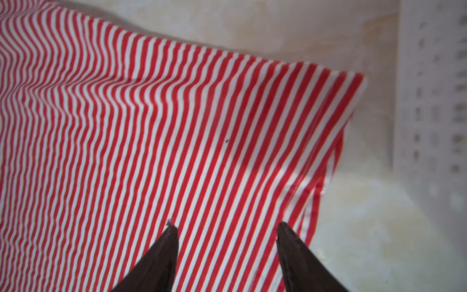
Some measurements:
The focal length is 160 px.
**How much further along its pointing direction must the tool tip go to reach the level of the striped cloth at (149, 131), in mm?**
86

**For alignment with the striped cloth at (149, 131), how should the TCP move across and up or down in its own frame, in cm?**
7.9 left / 2.4 up

